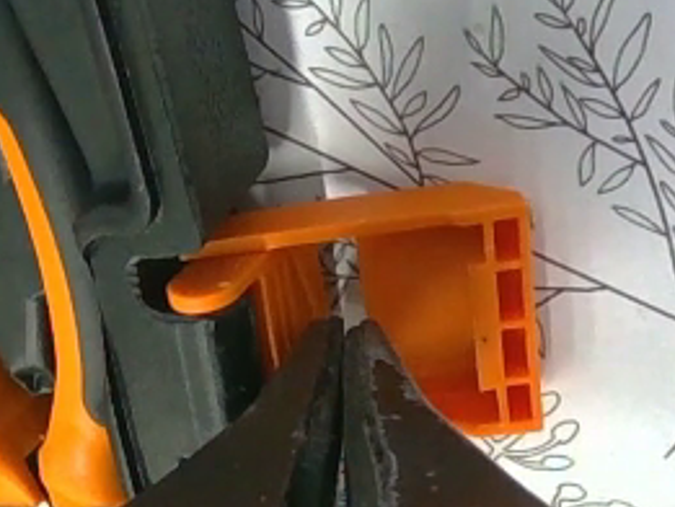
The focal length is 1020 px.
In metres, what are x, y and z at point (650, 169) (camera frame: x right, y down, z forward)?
(0.041, -0.011, 0.132)

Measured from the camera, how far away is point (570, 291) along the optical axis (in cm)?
14.5

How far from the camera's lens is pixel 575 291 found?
0.144 m

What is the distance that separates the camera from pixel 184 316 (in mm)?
133

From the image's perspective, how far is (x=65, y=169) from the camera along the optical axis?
13.2 cm

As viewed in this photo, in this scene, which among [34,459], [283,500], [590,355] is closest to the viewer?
[283,500]

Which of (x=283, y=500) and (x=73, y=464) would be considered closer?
(x=283, y=500)

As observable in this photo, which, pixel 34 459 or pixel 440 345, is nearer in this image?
pixel 440 345

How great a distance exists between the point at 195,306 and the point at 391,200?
32mm

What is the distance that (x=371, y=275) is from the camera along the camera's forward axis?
0.487ft

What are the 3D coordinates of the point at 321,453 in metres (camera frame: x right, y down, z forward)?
(-0.001, 0.018, 0.093)

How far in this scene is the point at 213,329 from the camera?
133 mm

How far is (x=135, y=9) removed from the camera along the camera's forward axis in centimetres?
12.1

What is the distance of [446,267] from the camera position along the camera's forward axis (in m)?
0.144

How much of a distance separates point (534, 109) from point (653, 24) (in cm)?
1.9

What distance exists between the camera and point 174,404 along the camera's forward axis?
141mm

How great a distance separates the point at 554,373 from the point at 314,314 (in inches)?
1.45

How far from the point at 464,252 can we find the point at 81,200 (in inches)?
2.07

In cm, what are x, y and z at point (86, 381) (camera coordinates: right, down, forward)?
(-3.6, 1.8, 14.6)

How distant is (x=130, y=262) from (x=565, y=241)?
0.060 meters

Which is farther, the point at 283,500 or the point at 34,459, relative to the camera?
the point at 34,459

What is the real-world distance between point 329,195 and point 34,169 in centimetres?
4.3

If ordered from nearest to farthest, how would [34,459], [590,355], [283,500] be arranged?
[283,500]
[590,355]
[34,459]
